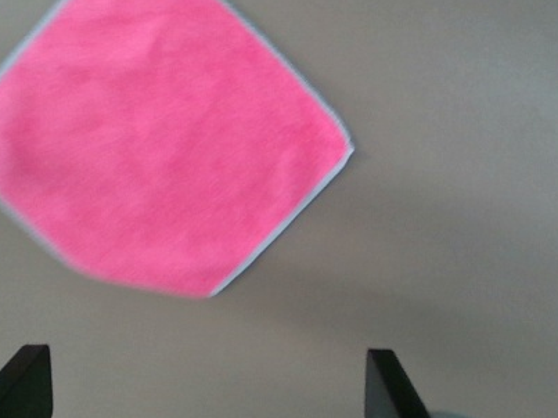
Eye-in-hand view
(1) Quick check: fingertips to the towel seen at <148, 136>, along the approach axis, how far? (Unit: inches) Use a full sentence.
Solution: The approach depth from the fingertips to the towel seen at <148, 136> is about 10.3 in.
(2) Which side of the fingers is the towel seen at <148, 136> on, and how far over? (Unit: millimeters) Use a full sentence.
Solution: I need to move sideways to line up with the towel seen at <148, 136>, and the move is 64 mm to the left.
